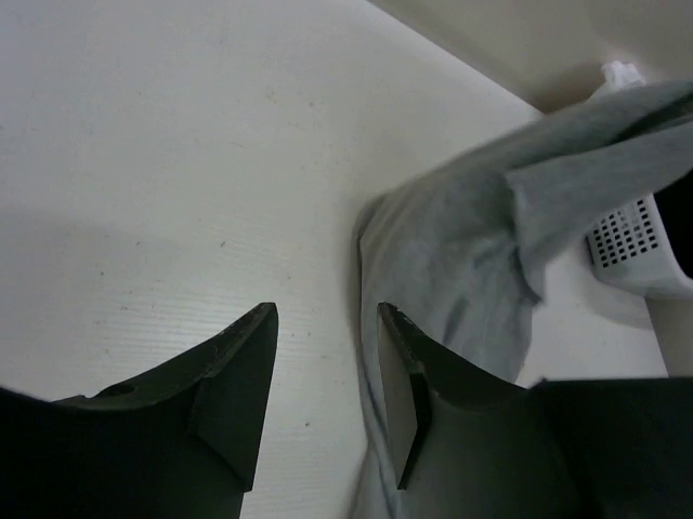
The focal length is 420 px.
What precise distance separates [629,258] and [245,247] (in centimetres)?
52.2

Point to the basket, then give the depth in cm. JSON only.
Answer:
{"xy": [640, 243], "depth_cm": 54.8}

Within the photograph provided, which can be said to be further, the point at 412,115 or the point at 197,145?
the point at 412,115

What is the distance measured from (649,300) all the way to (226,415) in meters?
0.809

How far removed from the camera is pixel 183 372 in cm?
8.5

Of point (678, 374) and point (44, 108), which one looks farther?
point (678, 374)

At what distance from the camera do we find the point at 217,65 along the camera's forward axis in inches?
13.59

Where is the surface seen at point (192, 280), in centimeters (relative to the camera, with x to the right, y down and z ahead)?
(-9.6, 1.0, 27.5)

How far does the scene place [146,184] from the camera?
279 mm

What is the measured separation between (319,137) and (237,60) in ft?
0.313

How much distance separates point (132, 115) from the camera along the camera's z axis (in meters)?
0.289

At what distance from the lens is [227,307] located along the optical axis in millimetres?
283

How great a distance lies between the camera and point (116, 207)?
26.4cm

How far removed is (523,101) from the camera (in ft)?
2.198

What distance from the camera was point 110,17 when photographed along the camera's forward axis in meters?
0.305

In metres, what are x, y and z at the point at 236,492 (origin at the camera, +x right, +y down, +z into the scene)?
(-0.024, 0.054, 0.100)

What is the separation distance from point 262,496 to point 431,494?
0.712 ft

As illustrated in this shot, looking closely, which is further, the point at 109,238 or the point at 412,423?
the point at 109,238
